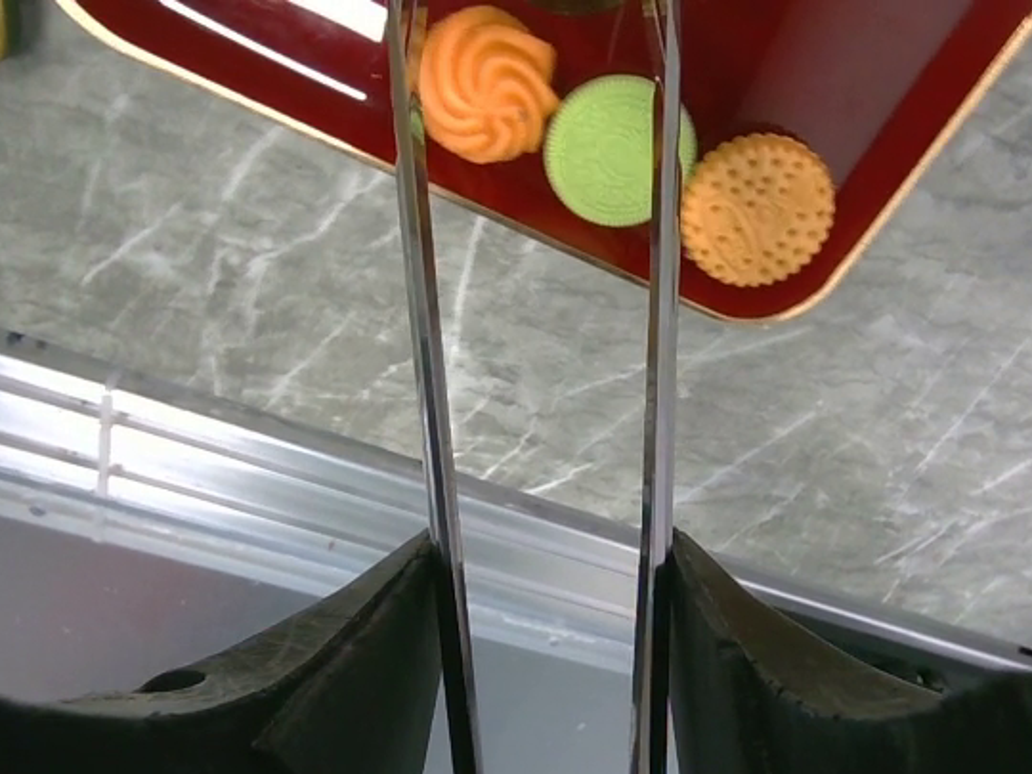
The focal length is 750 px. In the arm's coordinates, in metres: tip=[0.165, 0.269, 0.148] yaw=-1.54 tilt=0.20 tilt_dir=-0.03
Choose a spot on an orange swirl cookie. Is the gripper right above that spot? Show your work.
Orange swirl cookie: pixel (486, 71)
Going straight down, the gripper lands at: (564, 257)
Error right in the picture ≈ -0.019 m
Error up in the picture ≈ 0.062 m
Picture right, in the arm's axes = (cos(yaw), sin(yaw)) = (cos(-1.54), sin(-1.54)) = (0.031, -1.000)
Picture up, in the arm's axes = (-sin(yaw), cos(yaw)) = (1.000, 0.031)
Move = error right × picture right + error up × picture up = -0.019 × (0.031, -1.000) + 0.062 × (1.000, 0.031) = (0.061, 0.021) m
Goal = tip + move = (0.165, 0.269) + (0.061, 0.021) = (0.226, 0.290) m
Length of the move = √(0.061² + 0.021²) = 0.065 m
Lined up (within 0.02 m)? 0.065 ≥ 0.02, so no
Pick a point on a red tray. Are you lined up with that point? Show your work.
Red tray: pixel (874, 81)
Going straight down, the gripper lands at: (564, 257)
Error right in the picture ≈ 0.093 m
Error up in the picture ≈ 0.056 m
Picture right, in the arm's axes = (cos(yaw), sin(yaw)) = (cos(-1.54), sin(-1.54)) = (0.031, -1.000)
Picture up, in the arm's axes = (-sin(yaw), cos(yaw)) = (1.000, 0.031)
Move = error right × picture right + error up × picture up = 0.093 × (0.031, -1.000) + 0.056 × (1.000, 0.031) = (0.059, -0.091) m
Goal = tip + move = (0.165, 0.269) + (0.059, -0.091) = (0.224, 0.178) m
Length of the move = √(0.059² + (-0.091)²) = 0.108 m
Lined up (within 0.02 m)? 0.108 ≥ 0.02, so no
